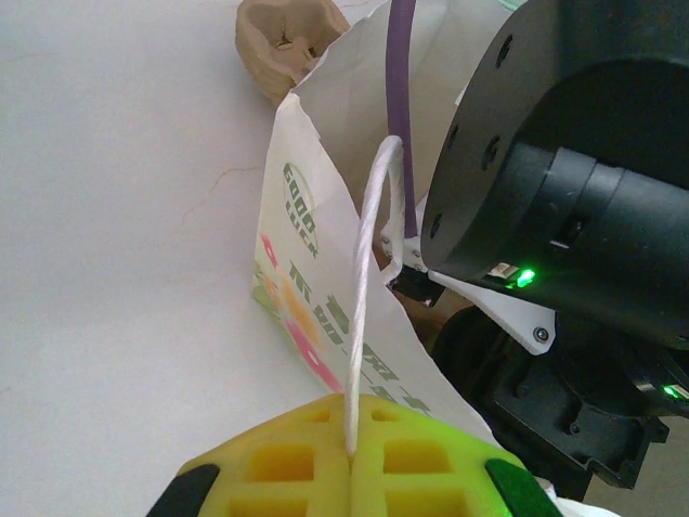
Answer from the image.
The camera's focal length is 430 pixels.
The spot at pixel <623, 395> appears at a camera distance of 148 mm.
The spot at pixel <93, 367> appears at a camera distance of 328 mm.
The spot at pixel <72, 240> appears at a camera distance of 358 mm.
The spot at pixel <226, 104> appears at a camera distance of 445 mm.
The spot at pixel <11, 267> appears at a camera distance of 339 mm.
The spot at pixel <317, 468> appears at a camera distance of 63 mm.
